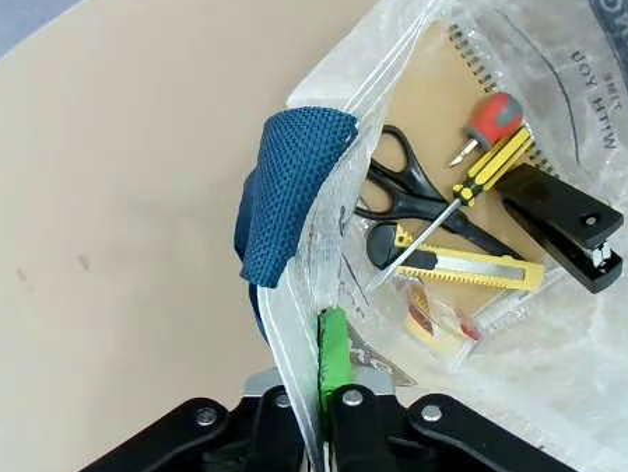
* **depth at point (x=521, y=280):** 0.348 m.
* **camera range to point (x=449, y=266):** 0.346 m.
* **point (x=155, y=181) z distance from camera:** 0.382 m.
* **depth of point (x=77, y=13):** 0.372 m.
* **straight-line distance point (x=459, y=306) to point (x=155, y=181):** 0.250 m.
